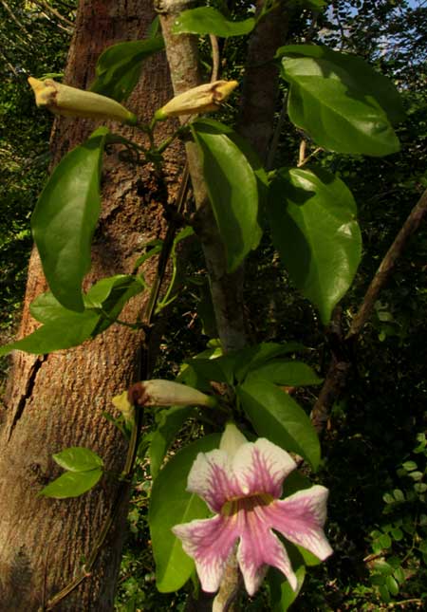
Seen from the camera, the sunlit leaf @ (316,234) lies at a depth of 47.2 cm.
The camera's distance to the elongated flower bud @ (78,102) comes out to 45.3 cm.
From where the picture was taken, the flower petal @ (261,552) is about 45.5 cm away.
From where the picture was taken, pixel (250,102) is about 61.5 cm away.
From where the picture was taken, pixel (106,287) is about 55.8 cm away.
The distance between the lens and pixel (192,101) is 45.1 cm.
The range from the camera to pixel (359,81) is 47.7 cm.
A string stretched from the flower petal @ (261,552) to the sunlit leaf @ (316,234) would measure 15.8 cm.
